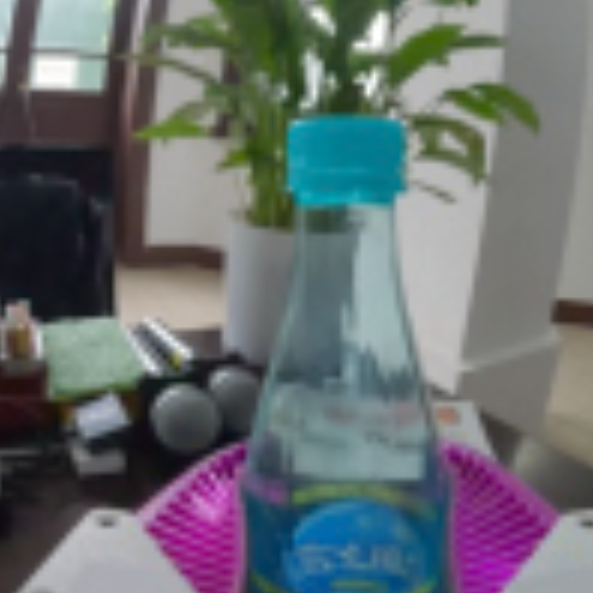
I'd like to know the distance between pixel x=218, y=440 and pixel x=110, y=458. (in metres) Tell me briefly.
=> approx 0.098 m
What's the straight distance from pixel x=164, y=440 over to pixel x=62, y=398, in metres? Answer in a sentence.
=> It's about 0.109 m.
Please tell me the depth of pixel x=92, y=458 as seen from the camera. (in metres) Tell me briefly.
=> Looks like 0.389 m.
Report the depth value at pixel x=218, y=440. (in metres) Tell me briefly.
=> Roughly 0.447 m from the viewpoint.
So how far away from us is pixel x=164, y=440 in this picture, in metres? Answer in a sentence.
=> It's 0.415 m away.
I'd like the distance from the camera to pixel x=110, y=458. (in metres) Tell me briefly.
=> Maybe 0.395 m.
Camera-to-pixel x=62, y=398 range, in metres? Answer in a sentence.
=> I'd estimate 0.439 m.
